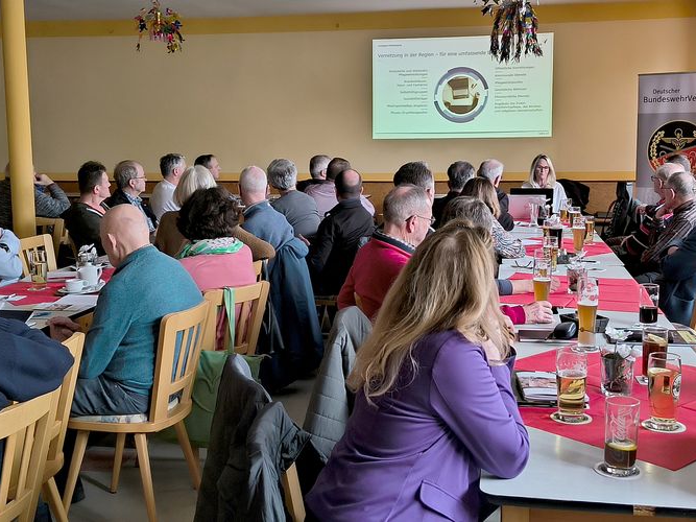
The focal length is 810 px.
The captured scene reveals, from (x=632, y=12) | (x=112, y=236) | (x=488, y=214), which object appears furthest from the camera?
(x=632, y=12)

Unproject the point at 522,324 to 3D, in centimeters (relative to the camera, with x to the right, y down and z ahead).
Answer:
(67, 24, 309)

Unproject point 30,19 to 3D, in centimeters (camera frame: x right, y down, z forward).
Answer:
(-419, -319, 1086)

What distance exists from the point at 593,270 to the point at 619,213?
348cm

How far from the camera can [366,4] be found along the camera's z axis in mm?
9849

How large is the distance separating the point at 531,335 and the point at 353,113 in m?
8.04

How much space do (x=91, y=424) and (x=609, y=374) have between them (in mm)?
1866

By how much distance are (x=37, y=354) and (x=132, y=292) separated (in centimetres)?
85

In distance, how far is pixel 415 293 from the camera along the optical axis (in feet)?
6.18

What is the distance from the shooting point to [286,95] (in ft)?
35.2

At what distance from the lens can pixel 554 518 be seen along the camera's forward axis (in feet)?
5.73

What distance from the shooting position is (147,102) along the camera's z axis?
36.3ft

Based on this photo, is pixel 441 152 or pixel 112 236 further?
pixel 441 152

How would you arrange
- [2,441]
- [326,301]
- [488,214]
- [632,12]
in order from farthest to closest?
[632,12], [326,301], [488,214], [2,441]

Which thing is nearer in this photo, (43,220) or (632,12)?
(43,220)

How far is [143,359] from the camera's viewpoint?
305 cm

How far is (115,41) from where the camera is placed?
11000 mm

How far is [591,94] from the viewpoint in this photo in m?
10.1

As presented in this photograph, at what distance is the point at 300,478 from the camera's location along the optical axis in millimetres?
2225

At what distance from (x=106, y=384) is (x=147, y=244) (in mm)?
548

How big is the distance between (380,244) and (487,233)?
132cm

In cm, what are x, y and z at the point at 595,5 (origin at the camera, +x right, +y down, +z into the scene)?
(302, -311, 985)

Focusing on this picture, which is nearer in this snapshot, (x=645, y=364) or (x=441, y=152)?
(x=645, y=364)
